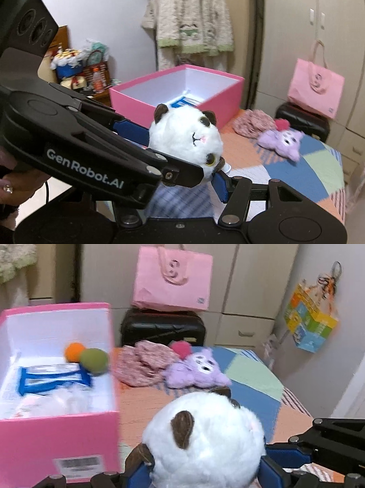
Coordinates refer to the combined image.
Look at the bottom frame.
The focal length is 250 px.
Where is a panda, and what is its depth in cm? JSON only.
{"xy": [205, 445], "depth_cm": 13.3}
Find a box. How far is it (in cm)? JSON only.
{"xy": [34, 444], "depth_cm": 18.5}
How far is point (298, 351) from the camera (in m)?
1.185
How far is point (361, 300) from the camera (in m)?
0.769
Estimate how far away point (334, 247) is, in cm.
85.9
